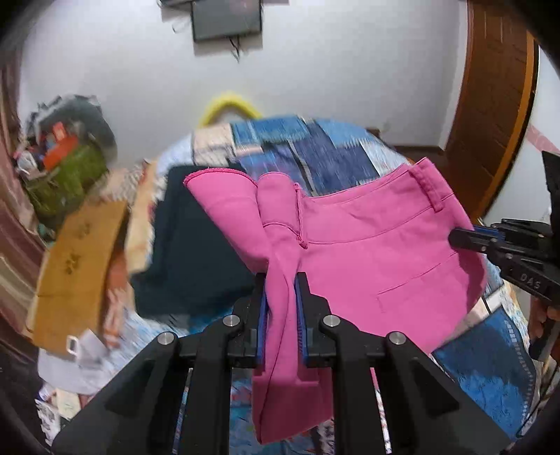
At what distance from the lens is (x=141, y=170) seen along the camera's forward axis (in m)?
0.730

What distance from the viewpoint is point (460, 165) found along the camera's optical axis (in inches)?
61.38

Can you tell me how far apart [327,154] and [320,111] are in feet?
3.329

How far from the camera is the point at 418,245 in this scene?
171 millimetres

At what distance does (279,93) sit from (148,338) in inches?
57.06

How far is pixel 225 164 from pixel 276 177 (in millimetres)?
481

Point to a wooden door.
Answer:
(490,104)

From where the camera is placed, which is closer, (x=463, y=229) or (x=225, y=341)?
(x=225, y=341)

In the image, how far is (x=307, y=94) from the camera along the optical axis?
127.7 cm

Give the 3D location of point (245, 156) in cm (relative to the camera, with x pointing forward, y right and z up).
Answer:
(60.6, -10.5, 20.3)

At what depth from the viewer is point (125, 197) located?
0.622m

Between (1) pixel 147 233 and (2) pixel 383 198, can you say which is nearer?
(2) pixel 383 198

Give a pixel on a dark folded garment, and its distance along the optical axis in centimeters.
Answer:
[196,245], 33.9 centimeters

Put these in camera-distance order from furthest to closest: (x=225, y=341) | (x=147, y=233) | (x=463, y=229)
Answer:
(x=147, y=233)
(x=463, y=229)
(x=225, y=341)

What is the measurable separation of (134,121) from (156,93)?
252 millimetres

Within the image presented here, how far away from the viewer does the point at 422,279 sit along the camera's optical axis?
0.502 feet

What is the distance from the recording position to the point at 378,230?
178 millimetres

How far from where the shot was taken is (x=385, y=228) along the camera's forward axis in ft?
0.588

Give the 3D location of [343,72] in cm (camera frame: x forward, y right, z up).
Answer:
(118.5, 44.2, 107.3)

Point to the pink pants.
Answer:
(367, 251)
